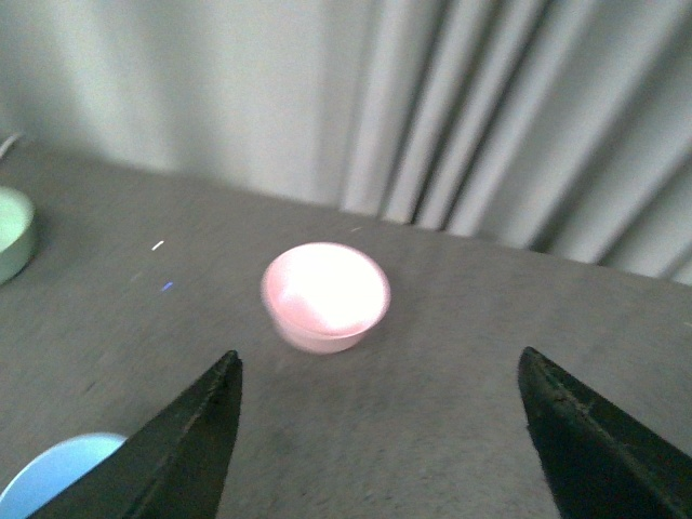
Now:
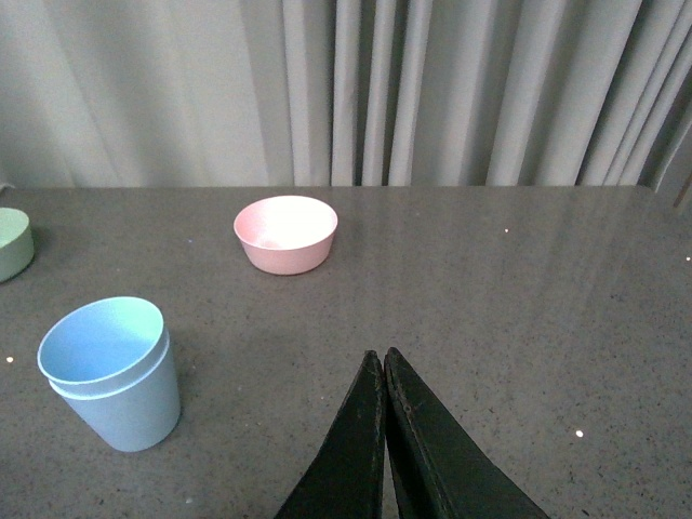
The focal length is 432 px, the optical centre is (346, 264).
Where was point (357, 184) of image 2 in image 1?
[411, 221]
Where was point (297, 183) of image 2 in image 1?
[344, 208]
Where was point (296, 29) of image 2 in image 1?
[388, 43]
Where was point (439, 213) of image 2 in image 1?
[500, 288]
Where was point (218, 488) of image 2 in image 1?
out of view
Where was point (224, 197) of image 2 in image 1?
[258, 209]
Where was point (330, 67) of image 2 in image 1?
[417, 92]
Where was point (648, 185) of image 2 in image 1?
out of view
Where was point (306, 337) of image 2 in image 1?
[324, 456]
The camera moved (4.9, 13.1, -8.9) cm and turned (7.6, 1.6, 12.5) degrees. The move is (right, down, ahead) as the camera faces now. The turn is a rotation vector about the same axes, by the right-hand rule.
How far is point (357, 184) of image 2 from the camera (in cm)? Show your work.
In image 1: (411, 221)
Lens distortion: small
With the camera's turn undone = (411, 221) rotated by (-7.6, -1.6, -12.5) degrees = (394, 266)
Shift in y = 266 − 184 = 82 px
Pixels from centre = 266 − 264 = 2 px
Depth = (focal length × move down − pixels from centre × move ahead) / shift = (432 × 13.1 − 2 × (-8.9)) / 82 = (5659.2 − (-17.8)) / 82 = 5677 / 82 = 69.2 cm
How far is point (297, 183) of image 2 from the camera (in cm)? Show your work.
In image 1: (344, 208)
Lens distortion: small
With the camera's turn undone = (344, 208) rotated by (-7.6, -1.6, -12.5) degrees = (326, 268)
Shift in y = 268 − 183 = 85 px
Pixels from centre = 268 − 264 = 4 px
Depth = (focal length × move down − pixels from centre × move ahead) / shift = (432 × 13.1 − 4 × (-8.9)) / 85 = (5659.2 − (-35.6)) / 85 = 5694.8 / 85 = 67.0 cm
